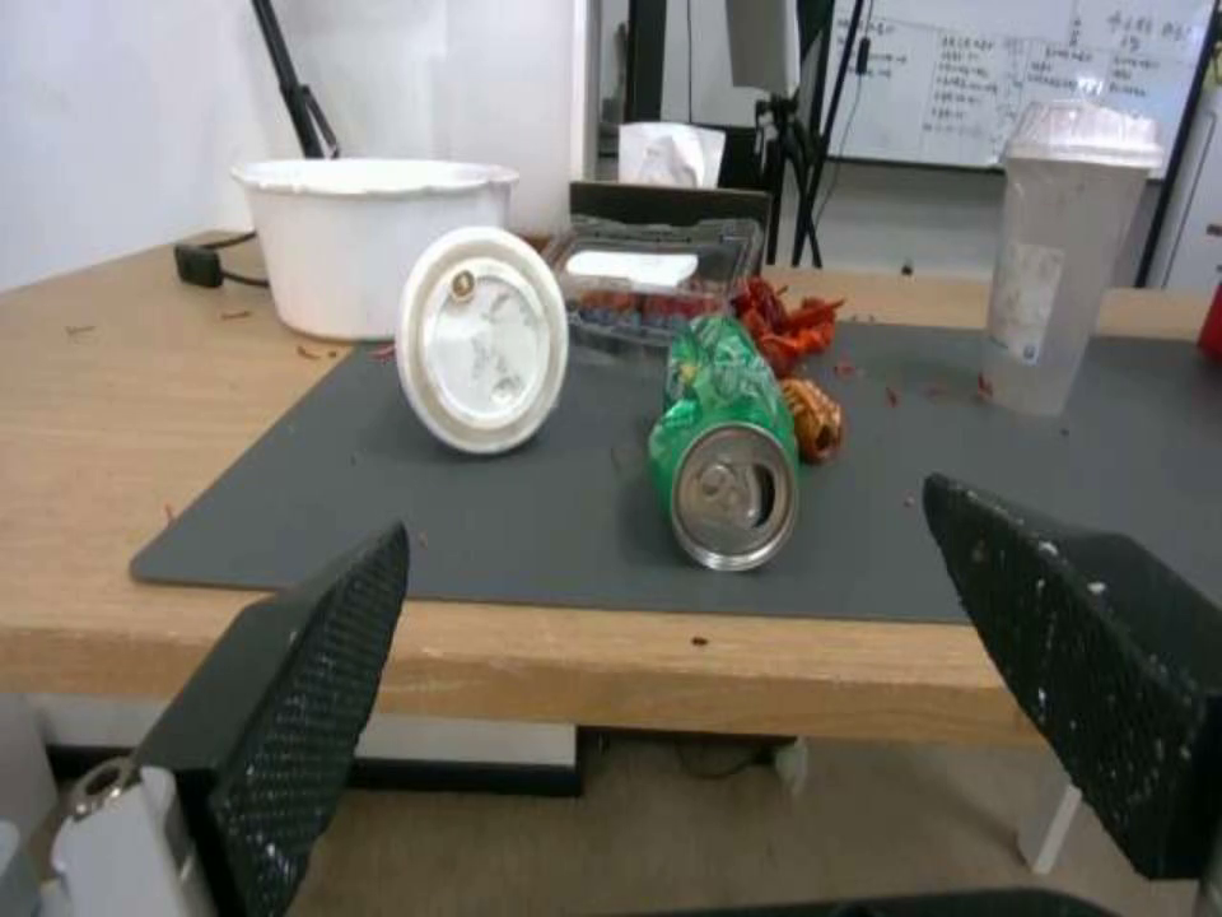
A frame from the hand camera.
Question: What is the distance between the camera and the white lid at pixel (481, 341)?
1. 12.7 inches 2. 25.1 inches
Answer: 1. 12.7 inches

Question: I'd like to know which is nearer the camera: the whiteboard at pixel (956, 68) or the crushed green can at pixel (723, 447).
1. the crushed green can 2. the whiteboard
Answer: 1. the crushed green can

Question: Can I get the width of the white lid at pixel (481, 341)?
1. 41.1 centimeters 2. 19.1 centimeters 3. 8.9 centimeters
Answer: 3. 8.9 centimeters

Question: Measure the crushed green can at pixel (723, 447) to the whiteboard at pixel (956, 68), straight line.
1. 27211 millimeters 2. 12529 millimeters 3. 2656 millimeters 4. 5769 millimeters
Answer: 3. 2656 millimeters

